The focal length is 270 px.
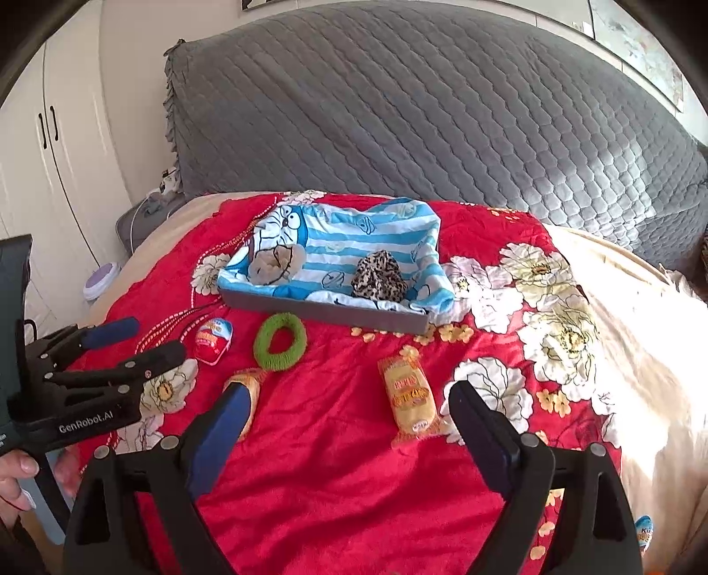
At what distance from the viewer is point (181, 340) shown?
34.6 centimetres

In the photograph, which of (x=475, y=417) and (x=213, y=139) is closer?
(x=475, y=417)

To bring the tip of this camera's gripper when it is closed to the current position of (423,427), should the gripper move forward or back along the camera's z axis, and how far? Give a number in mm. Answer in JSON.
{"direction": "forward", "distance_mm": 91}

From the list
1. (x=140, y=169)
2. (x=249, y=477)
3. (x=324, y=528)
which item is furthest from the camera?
(x=140, y=169)

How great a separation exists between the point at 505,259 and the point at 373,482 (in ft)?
1.26

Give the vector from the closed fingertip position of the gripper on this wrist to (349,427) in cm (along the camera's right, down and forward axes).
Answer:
(-0.3, 8.1, 12.3)

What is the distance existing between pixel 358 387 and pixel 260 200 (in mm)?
531

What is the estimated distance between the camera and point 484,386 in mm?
259

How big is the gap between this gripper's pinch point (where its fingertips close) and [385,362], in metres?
0.16

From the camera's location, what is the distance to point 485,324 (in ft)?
1.02

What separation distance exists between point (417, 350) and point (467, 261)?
0.648 feet

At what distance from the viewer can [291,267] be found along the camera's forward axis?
36.3cm

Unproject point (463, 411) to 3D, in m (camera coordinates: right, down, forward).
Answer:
(0.044, 0.040, 0.095)

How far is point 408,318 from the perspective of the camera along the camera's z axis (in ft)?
1.02

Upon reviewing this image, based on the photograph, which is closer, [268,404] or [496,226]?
[268,404]

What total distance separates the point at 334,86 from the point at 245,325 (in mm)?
604

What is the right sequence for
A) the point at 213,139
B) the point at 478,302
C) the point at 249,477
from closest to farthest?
the point at 249,477 → the point at 478,302 → the point at 213,139

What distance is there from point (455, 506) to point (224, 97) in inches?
38.62

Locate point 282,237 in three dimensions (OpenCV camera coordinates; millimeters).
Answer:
(-131, -134, 485)

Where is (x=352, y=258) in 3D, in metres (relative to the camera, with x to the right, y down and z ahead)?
(0.001, -0.082, 0.435)

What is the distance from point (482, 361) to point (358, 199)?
0.46m

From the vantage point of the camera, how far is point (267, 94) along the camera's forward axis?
0.54 meters

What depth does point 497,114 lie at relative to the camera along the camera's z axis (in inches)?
18.05

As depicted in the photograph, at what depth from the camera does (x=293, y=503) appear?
193 mm

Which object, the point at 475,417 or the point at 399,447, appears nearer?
the point at 475,417

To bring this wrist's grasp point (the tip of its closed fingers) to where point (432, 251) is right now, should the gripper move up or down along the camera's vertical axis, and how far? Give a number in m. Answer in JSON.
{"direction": "up", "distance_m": 0.117}

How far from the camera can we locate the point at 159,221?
2.564 feet
